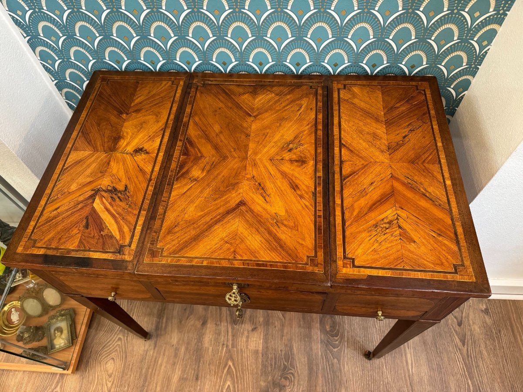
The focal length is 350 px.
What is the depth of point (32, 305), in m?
1.42
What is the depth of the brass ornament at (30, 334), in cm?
137.7
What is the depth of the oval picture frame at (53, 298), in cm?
147.4
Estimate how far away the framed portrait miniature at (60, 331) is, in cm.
142.9
